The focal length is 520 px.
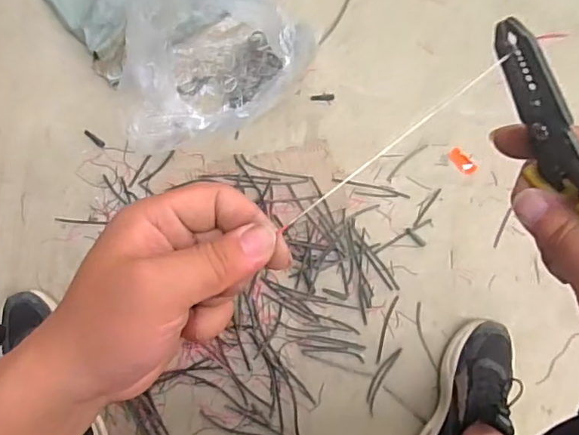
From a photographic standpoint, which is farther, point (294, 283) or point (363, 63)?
point (363, 63)

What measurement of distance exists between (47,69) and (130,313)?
77.0 cm

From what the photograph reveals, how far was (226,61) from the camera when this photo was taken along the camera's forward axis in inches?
33.51

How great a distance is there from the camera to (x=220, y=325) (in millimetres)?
249

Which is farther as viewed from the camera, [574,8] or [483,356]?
[574,8]

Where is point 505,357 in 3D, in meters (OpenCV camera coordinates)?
(0.308, 0.208, 0.775)

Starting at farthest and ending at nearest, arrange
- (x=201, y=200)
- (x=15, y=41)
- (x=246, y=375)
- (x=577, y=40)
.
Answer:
(x=577, y=40) > (x=15, y=41) > (x=246, y=375) > (x=201, y=200)

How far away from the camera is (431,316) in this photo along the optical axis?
81.2 cm

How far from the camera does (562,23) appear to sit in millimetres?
987

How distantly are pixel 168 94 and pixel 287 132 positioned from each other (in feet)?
0.655

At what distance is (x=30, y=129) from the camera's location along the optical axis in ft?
2.632

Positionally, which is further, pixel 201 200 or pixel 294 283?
pixel 294 283

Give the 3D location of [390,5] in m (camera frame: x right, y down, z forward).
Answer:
(0.163, -0.352, 0.941)

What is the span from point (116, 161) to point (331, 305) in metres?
0.405

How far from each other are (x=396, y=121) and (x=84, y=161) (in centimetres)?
50.5

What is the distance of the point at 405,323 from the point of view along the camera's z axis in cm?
80.4

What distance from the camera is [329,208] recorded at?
32.72 inches

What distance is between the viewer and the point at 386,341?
2.605ft

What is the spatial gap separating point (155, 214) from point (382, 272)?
63.5 cm

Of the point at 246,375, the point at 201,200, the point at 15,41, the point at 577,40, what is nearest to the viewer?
the point at 201,200

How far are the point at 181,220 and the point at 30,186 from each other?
2.147 ft

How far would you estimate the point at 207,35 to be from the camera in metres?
0.871

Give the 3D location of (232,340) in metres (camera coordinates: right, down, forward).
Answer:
(-0.089, 0.188, 0.759)
